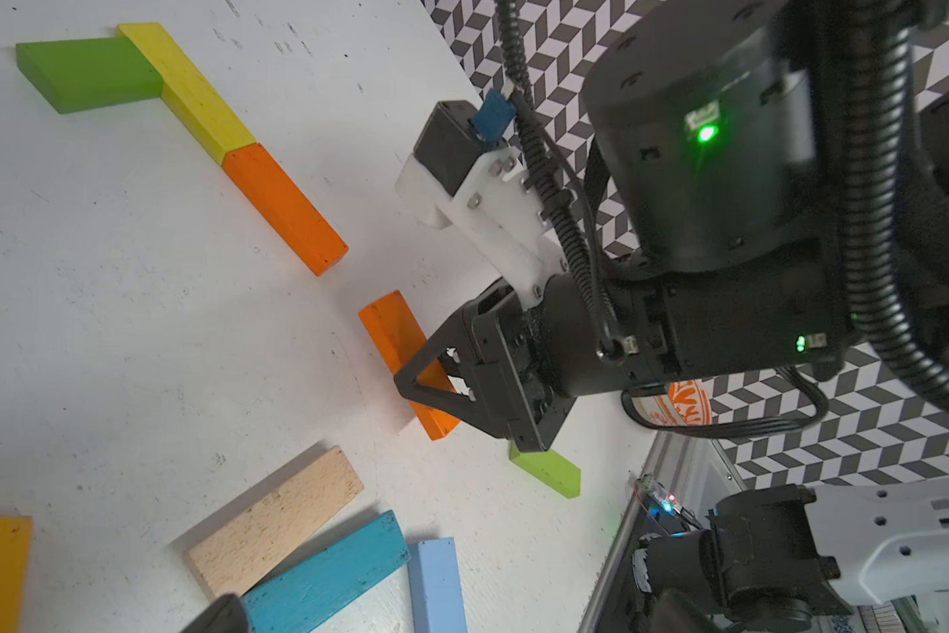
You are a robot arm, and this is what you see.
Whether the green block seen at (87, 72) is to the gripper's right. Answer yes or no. No.
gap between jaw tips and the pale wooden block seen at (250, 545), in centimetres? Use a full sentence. The gap from the gripper tips to the pale wooden block seen at (250, 545) is around 14.9 cm.
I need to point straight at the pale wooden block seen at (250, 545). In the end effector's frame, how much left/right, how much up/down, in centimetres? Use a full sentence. It's 8.4 cm left and 8.6 cm down in the gripper's frame.
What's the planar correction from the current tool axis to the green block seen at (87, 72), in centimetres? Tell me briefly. You'd move 18.7 cm left and 10.6 cm up.
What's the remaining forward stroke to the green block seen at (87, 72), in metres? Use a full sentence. Along where the gripper points, the separation between its tips and the green block seen at (87, 72) is 0.221 m.
